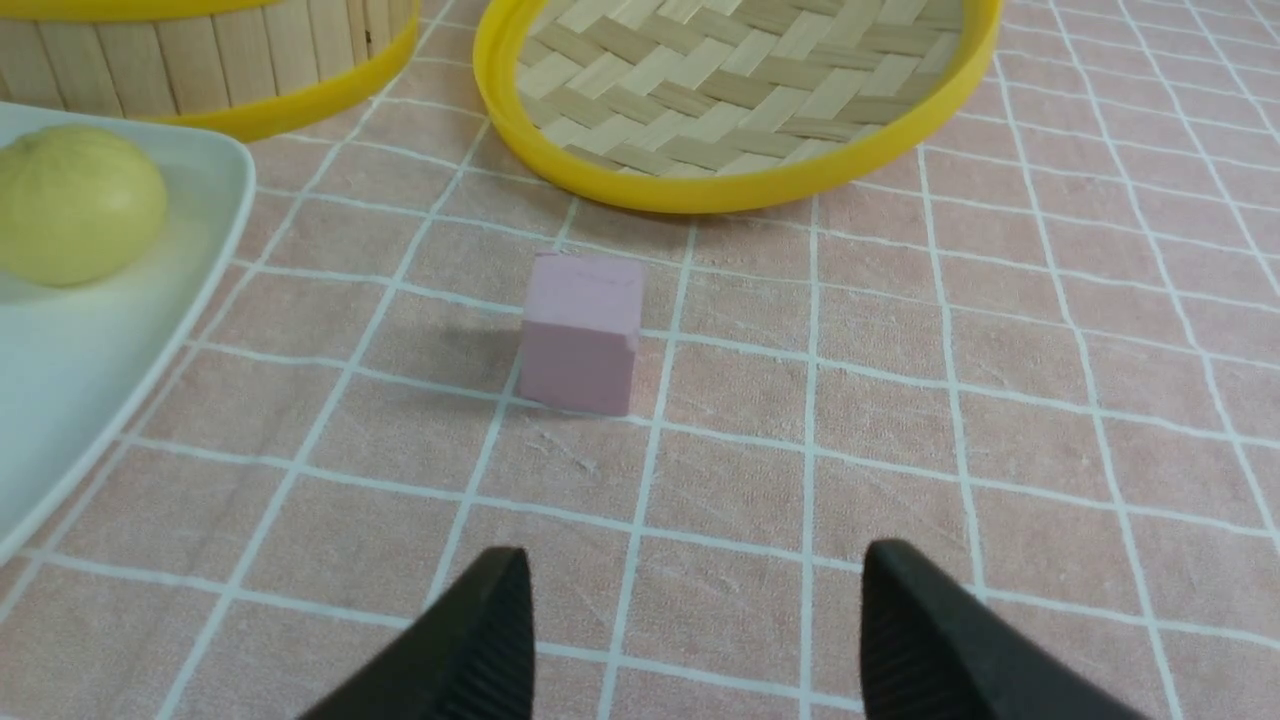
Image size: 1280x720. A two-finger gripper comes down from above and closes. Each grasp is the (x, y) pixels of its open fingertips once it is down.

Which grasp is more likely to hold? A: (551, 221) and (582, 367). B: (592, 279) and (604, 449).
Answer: B

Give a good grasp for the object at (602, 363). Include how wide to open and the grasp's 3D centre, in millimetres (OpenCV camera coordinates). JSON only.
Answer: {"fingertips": [[495, 342], [670, 361]], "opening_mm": 56, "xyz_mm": [-24, -8, 289]}

